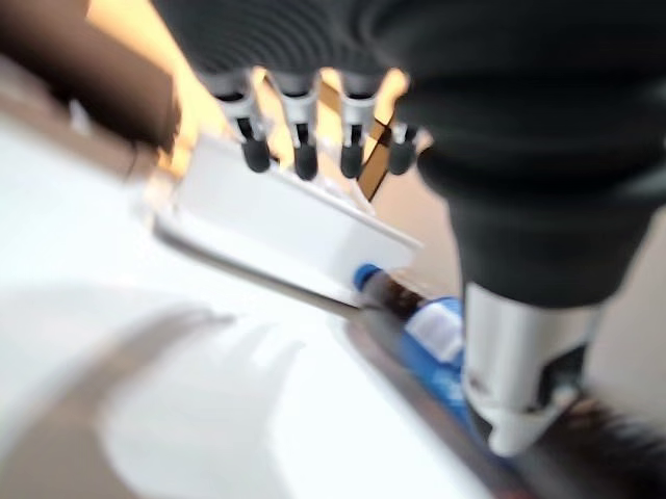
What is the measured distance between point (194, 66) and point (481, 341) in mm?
109

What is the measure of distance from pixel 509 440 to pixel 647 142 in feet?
0.294

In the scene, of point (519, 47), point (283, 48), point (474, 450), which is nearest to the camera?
point (519, 47)

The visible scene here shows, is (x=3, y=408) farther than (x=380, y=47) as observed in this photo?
Yes

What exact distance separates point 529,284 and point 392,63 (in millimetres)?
53

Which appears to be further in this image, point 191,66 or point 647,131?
point 191,66

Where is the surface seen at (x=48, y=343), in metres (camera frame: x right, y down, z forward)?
(-0.100, 0.026, 0.112)

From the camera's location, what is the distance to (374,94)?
0.146m

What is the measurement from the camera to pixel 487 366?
0.304 feet

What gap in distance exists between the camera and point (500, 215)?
6.1 centimetres

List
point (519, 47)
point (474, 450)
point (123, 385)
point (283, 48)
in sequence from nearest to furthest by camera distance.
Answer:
point (519, 47)
point (283, 48)
point (123, 385)
point (474, 450)

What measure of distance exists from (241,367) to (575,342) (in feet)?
0.441

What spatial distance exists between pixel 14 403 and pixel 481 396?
0.432 feet

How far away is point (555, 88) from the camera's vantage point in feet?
0.153

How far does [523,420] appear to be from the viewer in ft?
0.318

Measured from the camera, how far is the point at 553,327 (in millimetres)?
76

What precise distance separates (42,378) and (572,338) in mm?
148

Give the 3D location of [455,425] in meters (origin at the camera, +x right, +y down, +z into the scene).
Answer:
(0.072, 0.098, 0.204)

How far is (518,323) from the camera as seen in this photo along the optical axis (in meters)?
0.079

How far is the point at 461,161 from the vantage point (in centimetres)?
6.2

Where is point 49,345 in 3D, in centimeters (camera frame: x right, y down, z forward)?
(-9.9, 2.7, 11.1)

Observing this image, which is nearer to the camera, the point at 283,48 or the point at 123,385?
the point at 283,48

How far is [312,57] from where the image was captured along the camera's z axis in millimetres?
75
